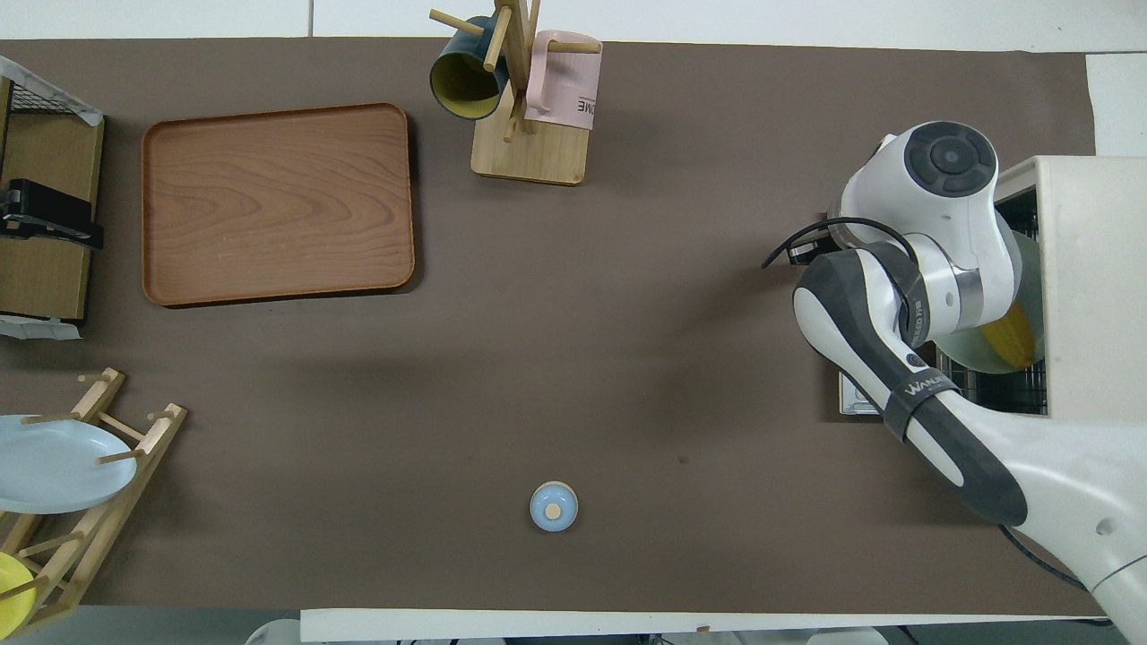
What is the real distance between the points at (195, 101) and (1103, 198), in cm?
115.1
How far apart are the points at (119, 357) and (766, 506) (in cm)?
91.2
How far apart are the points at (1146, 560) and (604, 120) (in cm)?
73.6
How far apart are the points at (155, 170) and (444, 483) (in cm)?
60.1
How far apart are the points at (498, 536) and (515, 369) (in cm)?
22.4
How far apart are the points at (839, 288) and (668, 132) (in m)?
0.456
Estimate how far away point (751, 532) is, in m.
0.826
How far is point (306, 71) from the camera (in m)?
0.881
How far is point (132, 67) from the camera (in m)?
0.886
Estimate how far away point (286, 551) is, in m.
0.814
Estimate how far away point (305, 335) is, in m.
0.844
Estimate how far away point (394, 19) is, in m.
0.888
